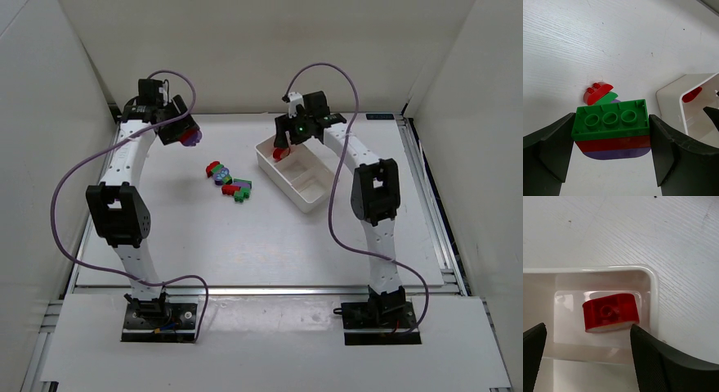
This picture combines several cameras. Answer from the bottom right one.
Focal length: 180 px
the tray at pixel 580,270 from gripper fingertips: 0.049 m
